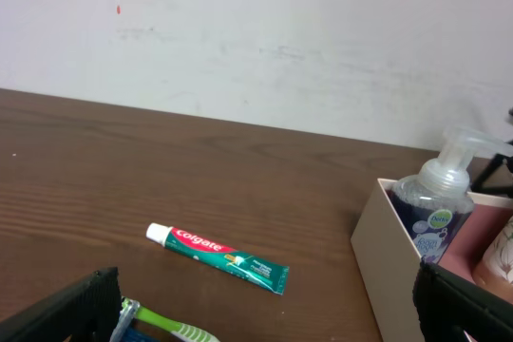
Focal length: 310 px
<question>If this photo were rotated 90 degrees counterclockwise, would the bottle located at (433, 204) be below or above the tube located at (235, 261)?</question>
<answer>above</answer>
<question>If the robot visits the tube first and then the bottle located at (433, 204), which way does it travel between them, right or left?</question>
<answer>right</answer>
